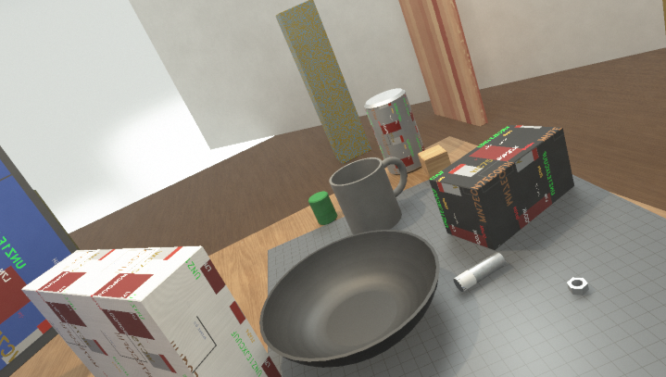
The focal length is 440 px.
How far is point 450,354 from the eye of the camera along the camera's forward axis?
0.346 metres

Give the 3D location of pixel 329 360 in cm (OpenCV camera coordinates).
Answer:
(-0.3, 13.1, 33.0)

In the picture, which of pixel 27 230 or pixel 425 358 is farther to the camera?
pixel 27 230

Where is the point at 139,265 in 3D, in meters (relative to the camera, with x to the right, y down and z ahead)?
(-0.157, 0.063, 0.354)

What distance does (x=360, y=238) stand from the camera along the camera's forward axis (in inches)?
18.93

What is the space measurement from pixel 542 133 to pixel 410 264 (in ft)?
0.642

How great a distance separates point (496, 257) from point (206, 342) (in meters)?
0.264

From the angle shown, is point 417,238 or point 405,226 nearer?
point 417,238

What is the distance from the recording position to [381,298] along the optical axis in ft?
1.422

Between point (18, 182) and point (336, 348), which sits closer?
point (336, 348)

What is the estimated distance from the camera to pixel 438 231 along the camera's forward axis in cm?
50.7

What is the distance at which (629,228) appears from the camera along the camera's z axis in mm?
391

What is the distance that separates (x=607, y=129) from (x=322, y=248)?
215.4 centimetres

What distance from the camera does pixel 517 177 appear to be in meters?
0.434

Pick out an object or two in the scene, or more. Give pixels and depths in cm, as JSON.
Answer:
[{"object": "block", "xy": [433, 160], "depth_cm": 61.9}, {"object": "cylinder", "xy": [322, 207], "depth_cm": 62.5}, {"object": "nut", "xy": [578, 285], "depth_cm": 35.6}, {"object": "bowl", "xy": [351, 298], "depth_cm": 45.2}]

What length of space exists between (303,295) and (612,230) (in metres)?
0.303

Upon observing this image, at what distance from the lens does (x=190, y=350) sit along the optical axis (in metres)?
0.321

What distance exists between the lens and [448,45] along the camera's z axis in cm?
268.4
